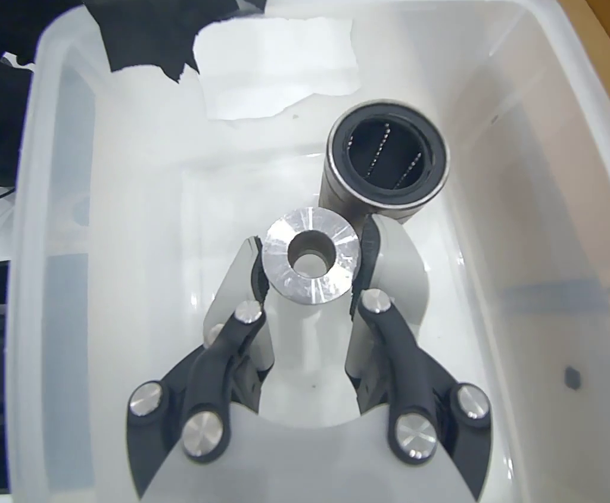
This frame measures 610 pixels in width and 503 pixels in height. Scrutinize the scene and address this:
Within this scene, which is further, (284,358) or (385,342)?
(284,358)

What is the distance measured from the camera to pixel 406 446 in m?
0.05

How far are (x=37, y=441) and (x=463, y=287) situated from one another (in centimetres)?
19.2

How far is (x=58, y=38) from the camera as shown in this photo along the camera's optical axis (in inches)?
3.63

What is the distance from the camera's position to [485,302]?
6.29 inches

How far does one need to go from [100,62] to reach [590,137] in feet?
0.60

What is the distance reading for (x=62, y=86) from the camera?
0.10 meters

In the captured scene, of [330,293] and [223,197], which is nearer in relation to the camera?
[330,293]

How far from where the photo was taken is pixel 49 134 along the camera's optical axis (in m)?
0.09

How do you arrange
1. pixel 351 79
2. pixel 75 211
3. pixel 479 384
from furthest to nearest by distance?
pixel 479 384 > pixel 351 79 > pixel 75 211

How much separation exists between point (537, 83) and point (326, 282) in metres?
0.12

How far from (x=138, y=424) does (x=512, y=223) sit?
161 mm

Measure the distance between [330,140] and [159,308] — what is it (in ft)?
0.41

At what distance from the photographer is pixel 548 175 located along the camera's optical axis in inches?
4.15

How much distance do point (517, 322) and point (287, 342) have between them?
12.2cm

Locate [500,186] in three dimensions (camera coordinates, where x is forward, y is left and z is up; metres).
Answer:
(0.134, -0.098, 0.033)

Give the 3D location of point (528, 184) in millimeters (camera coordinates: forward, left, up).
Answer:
(116, -99, 30)

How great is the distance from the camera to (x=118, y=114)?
4.85 inches

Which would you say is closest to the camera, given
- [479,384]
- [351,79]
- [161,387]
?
[161,387]

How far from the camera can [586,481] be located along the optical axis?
4.01 inches

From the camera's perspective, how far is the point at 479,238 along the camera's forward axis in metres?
0.16

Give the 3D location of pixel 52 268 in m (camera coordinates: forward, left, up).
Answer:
(0.087, 0.076, -0.005)

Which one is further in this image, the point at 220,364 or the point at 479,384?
the point at 479,384
